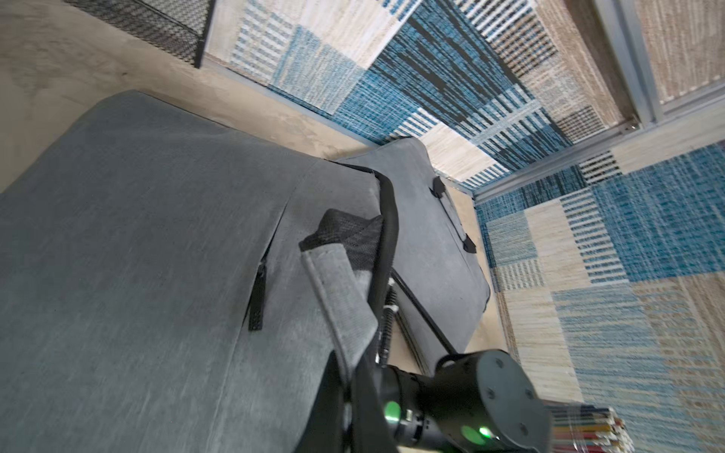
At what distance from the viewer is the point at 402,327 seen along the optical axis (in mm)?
427

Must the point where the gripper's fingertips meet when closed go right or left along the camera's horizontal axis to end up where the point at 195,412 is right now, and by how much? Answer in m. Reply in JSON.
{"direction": "left", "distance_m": 0.114}

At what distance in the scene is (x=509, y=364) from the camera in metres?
0.199

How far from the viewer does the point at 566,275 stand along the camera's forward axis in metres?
0.643

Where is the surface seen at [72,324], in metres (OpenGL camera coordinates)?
(-0.198, -0.068, -0.177)

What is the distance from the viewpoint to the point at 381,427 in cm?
6.2

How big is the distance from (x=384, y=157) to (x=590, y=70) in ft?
1.296

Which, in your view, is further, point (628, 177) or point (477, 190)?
point (477, 190)

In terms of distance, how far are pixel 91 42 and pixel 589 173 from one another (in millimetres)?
963

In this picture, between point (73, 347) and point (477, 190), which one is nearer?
point (73, 347)

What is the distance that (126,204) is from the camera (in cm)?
22.7

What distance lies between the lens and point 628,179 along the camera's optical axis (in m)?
0.574

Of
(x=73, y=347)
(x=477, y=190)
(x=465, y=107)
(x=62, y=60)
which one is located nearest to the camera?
(x=73, y=347)

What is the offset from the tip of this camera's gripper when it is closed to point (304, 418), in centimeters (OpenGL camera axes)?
(-4.0, -9.8, -10.9)

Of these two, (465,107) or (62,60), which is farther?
(465,107)

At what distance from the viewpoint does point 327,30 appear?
378 millimetres

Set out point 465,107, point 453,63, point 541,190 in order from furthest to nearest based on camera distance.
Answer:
point 541,190
point 465,107
point 453,63

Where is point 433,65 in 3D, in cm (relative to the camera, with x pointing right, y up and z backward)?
(13.7, 25.3, -43.7)

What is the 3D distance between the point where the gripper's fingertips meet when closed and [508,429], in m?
0.149

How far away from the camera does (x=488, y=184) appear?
79.6 cm

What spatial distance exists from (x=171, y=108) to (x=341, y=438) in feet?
1.233

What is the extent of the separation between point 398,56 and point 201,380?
47.2 centimetres

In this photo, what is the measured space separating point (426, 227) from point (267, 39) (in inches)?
15.78

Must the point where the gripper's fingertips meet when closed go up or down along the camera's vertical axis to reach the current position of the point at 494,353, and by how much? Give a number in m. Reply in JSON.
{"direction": "down", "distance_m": 0.047}

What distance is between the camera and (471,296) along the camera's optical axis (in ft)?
1.742

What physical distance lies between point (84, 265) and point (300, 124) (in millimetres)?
335

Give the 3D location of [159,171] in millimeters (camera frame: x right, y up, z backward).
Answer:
(-196, 47, -255)
